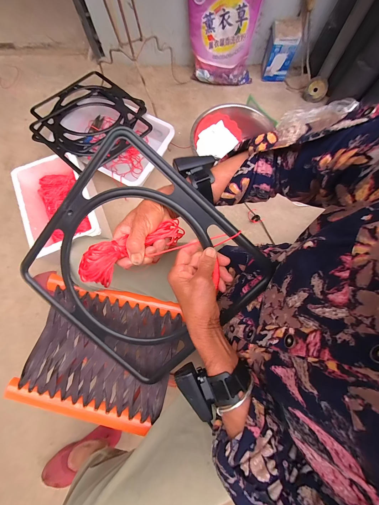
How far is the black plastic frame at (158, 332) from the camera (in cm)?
36.5
